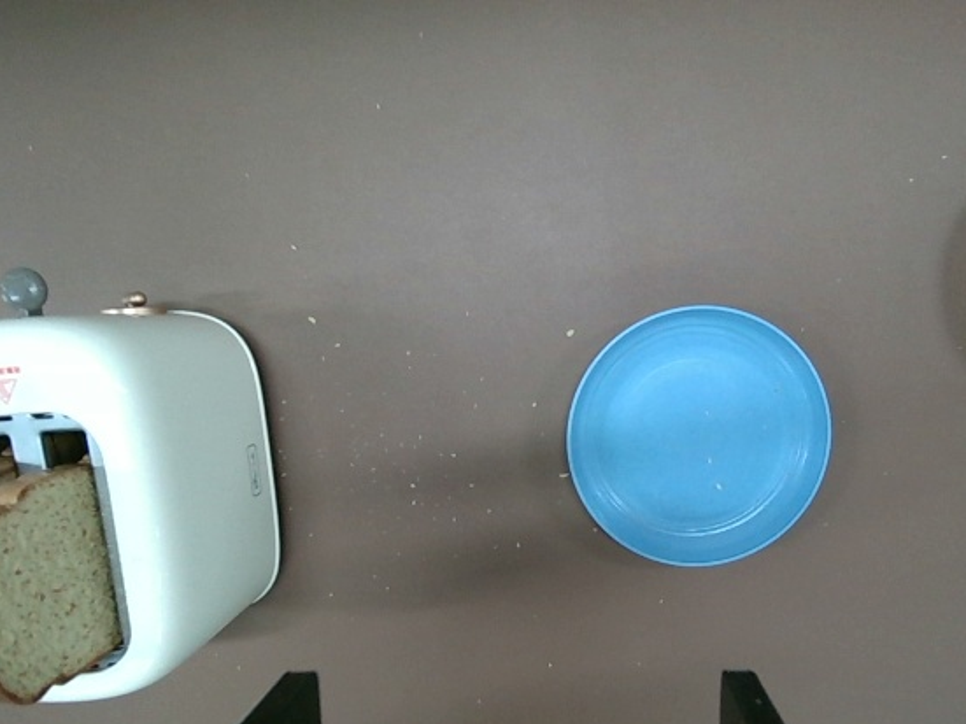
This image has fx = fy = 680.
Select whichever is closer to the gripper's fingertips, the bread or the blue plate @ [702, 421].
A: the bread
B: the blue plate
A
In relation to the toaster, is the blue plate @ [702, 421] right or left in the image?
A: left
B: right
B
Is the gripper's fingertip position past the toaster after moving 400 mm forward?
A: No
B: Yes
B
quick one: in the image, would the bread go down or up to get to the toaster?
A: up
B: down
A
